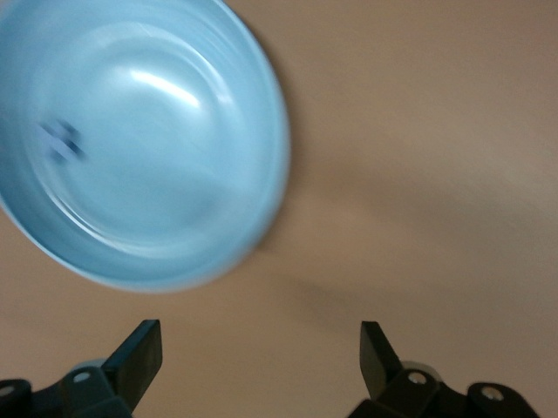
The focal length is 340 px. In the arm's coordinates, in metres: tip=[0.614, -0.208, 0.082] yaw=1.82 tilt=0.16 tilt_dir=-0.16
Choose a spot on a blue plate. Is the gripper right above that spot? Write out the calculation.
Blue plate: pixel (144, 124)
Where the gripper would land: (275, 269)
Gap right in the image ≈ -0.085 m
Gap up in the image ≈ 0.105 m
Image right, in the arm's axes = (cos(yaw), sin(yaw)) = (cos(1.82), sin(1.82)) = (-0.247, 0.969)
Image up, in the arm's axes = (-sin(yaw), cos(yaw)) = (-0.969, -0.247)
Move = gap right * image right + gap up * image up = -0.085 * (-0.247, 0.969) + 0.105 * (-0.969, -0.247) = (-0.081, -0.108) m
Goal = tip + move = (0.614, -0.208) + (-0.081, -0.108) = (0.533, -0.316) m
Distance to move = sqrt((-0.081)^2 + (-0.108)^2) = 0.135 m
Lined up (within 0.02 m)? 0.135 >= 0.02, so no
